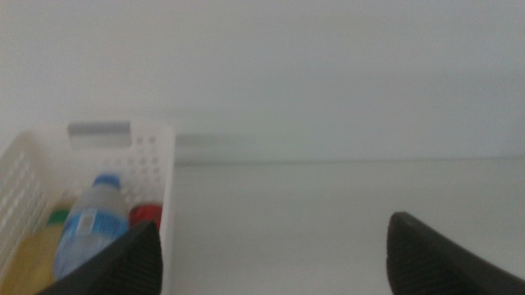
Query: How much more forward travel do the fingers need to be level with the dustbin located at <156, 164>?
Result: 35.6 centimeters.
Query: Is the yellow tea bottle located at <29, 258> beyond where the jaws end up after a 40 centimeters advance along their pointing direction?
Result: Nope.
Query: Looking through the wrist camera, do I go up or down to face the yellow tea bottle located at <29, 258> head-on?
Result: Down.
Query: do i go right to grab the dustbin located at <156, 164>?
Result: Nope.
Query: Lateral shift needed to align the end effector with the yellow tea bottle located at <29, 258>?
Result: 27.4 centimeters to the left.
